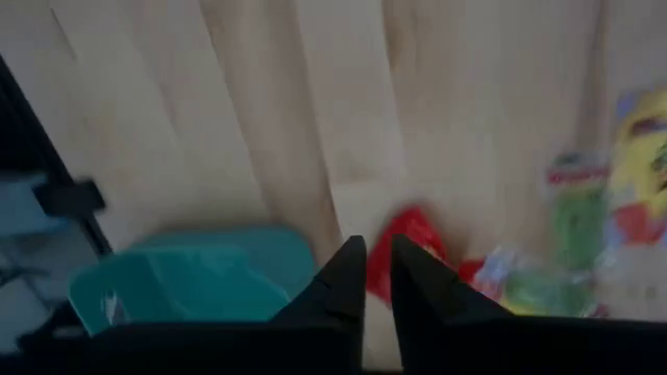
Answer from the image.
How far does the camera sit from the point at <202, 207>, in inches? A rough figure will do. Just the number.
9
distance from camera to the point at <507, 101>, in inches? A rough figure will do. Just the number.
6
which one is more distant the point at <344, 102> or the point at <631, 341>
point at <344, 102>
